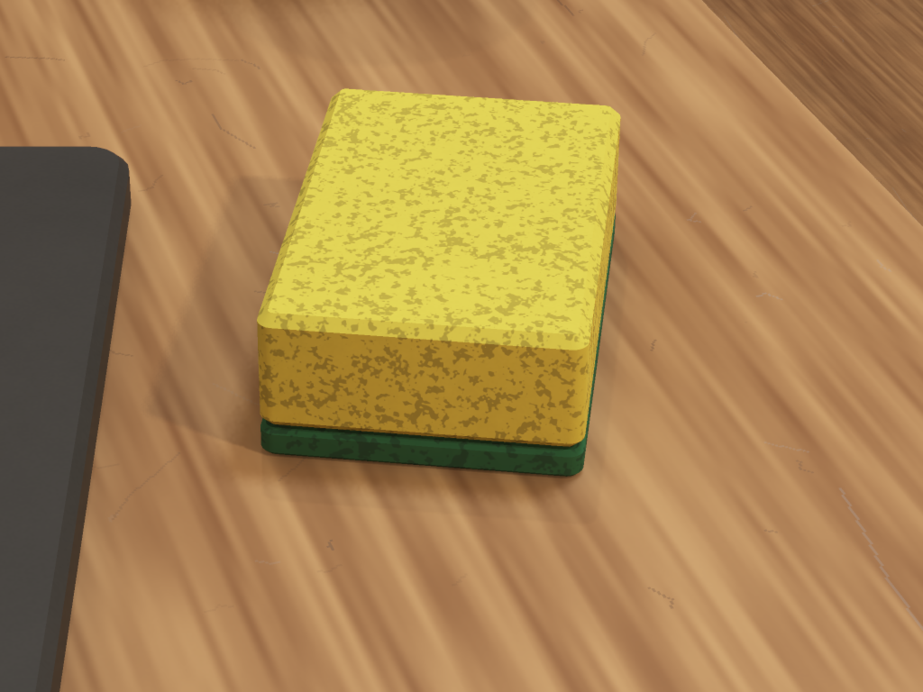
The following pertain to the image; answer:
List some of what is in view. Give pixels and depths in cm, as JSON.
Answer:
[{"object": "sponge", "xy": [443, 285], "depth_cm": 49.2}]

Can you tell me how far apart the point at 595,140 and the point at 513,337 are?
7.5cm

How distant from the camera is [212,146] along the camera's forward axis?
0.599 metres

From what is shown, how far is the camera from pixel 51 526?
0.459m

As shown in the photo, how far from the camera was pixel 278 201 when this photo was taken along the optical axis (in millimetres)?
578

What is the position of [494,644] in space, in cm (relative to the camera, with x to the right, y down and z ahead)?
(0.6, 5.0, 45.2)

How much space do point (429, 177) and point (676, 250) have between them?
2.55 inches

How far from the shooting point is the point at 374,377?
0.485m

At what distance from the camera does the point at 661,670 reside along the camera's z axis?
1.467 ft

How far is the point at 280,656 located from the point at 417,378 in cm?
6.2

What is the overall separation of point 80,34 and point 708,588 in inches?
9.94

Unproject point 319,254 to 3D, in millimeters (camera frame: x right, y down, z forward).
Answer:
(-26, -17, 500)

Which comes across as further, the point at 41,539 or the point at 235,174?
the point at 235,174

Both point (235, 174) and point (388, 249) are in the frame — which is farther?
point (235, 174)

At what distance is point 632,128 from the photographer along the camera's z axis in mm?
608

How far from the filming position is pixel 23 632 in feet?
1.425

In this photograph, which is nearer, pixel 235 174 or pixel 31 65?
pixel 235 174

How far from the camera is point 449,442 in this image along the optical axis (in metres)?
0.492
